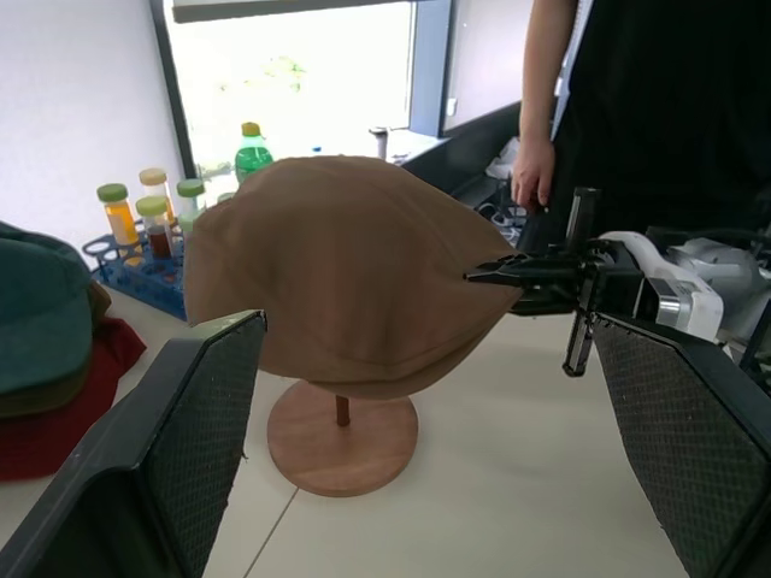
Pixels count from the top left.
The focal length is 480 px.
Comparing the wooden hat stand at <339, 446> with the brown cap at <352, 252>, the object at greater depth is the wooden hat stand.
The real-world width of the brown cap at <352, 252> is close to 167 mm.
